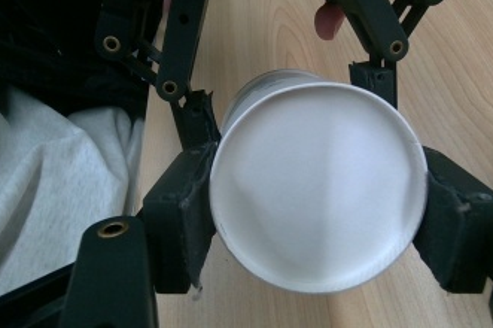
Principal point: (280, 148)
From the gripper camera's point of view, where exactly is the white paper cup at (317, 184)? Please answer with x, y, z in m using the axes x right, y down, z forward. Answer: (0.009, 0.009, 0.080)
